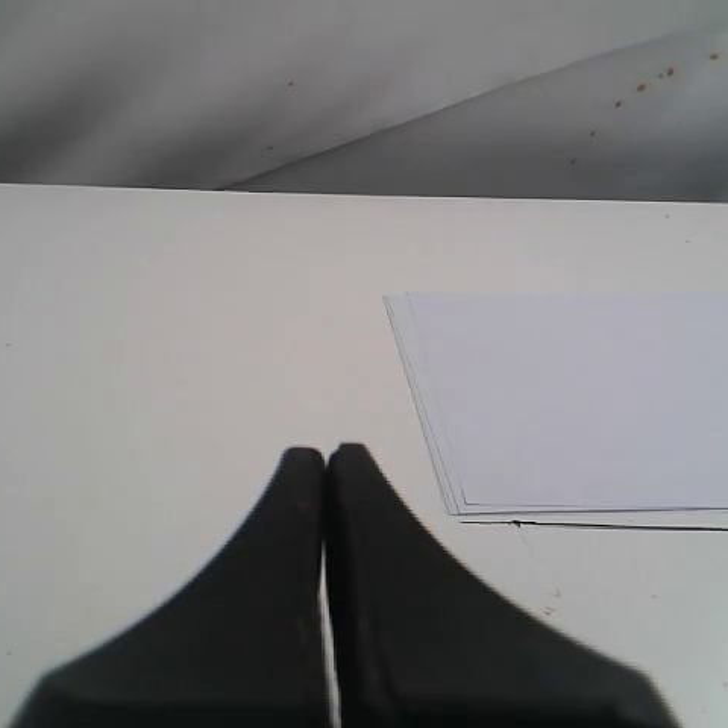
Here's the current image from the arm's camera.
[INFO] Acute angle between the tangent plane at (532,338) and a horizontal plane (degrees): 0 degrees
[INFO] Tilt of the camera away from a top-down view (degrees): 54 degrees
